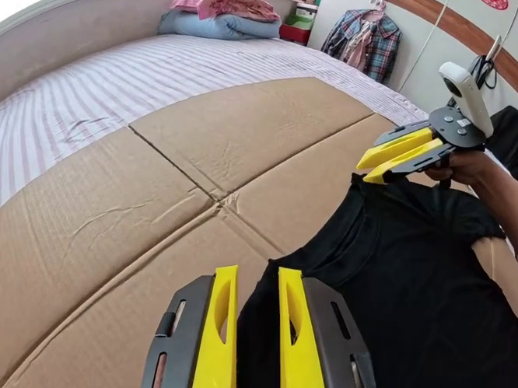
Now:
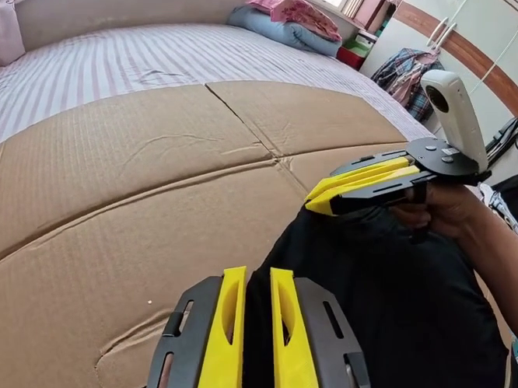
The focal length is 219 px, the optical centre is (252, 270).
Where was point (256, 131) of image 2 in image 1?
[191, 171]
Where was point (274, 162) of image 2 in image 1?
[217, 208]
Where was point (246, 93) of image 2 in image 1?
[175, 121]
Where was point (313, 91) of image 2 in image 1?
[255, 89]
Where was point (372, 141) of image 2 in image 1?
[333, 130]
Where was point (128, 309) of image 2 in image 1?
out of view
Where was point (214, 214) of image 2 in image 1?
[157, 310]
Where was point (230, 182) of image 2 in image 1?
[168, 260]
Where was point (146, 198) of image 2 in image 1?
[87, 311]
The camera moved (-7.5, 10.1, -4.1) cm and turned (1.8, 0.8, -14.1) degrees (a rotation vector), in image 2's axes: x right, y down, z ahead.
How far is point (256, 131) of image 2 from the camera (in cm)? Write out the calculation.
Same point in image 1: (191, 171)
Lens distortion: too large to triangulate
Depth by eye ≈ 39.3 cm
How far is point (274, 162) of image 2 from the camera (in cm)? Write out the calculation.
Same point in image 1: (217, 208)
Lens distortion: too large to triangulate
Depth by eye ≈ 36.8 cm
